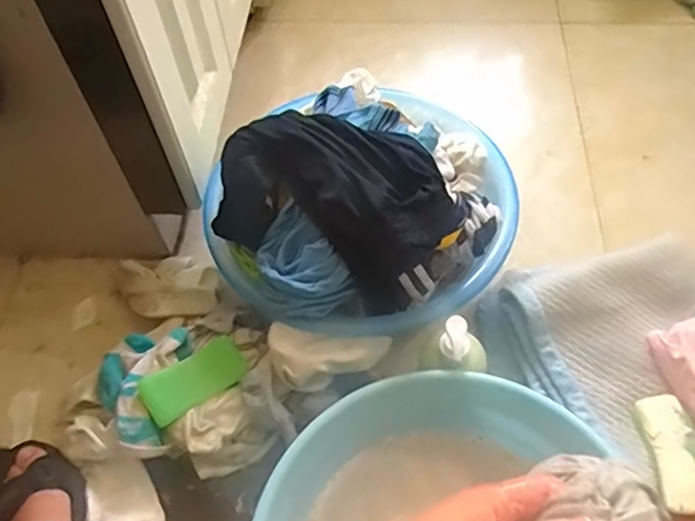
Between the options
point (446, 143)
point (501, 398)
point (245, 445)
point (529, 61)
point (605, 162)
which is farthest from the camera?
point (529, 61)

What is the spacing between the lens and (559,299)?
715mm

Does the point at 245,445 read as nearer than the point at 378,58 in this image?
Yes

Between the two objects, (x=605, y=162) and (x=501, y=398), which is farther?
(x=605, y=162)

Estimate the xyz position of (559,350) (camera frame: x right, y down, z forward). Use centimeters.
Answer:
(24.2, 10.3, 69.9)

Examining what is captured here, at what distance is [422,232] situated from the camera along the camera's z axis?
593mm

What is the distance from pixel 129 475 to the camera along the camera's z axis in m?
0.67

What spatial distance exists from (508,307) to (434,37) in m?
0.61

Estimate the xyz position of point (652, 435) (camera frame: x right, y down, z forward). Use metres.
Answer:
(0.317, 0.182, 0.636)

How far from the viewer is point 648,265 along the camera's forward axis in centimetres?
72.8

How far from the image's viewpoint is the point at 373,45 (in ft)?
3.63

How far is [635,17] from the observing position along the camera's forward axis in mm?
1107

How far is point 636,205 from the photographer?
2.867 feet

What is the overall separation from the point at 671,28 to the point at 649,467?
814mm

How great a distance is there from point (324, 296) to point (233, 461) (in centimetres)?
21.1

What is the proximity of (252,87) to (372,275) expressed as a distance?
0.57 metres

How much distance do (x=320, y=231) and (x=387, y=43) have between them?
0.61 meters

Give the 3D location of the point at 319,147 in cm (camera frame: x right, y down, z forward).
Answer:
(-2.8, -11.4, 61.6)

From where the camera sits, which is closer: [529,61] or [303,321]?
[303,321]

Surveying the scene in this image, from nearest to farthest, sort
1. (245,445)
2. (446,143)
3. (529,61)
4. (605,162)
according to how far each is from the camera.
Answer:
(245,445) < (446,143) < (605,162) < (529,61)

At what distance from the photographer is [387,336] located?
656mm

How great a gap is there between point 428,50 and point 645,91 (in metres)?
0.37

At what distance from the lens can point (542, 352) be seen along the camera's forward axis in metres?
0.70
